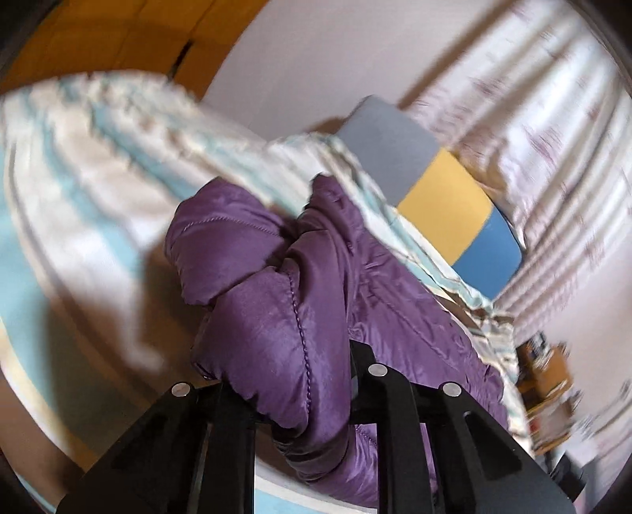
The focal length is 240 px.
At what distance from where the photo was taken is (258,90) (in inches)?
45.05

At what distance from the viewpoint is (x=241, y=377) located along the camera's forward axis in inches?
2.62

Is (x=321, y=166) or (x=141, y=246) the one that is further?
(x=321, y=166)

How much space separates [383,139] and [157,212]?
0.924 m

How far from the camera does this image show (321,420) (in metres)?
0.067

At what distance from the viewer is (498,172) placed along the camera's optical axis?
870 mm

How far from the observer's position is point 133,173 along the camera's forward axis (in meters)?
0.203

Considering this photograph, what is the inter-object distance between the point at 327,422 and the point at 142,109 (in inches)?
19.99

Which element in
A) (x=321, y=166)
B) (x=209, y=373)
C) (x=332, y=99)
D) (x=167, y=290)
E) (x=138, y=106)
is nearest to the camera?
(x=209, y=373)

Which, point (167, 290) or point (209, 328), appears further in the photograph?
point (167, 290)

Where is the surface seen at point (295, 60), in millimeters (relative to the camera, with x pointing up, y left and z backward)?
(1152, 121, -1012)

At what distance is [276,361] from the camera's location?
2.73 inches

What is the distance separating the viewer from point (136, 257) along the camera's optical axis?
15.0cm

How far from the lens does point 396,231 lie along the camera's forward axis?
898 mm

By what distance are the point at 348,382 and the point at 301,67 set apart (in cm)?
148.5

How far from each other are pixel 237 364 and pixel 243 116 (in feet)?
5.090

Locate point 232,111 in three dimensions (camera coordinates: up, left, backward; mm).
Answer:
(953, 530, -1236)

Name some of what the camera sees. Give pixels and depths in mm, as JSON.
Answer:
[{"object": "jacket", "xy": [277, 285], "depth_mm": 87}]
